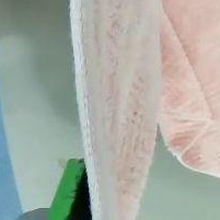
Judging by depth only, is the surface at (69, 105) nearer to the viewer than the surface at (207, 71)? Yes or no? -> no
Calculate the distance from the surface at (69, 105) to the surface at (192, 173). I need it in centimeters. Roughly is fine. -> 19
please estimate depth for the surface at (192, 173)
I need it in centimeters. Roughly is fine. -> 53
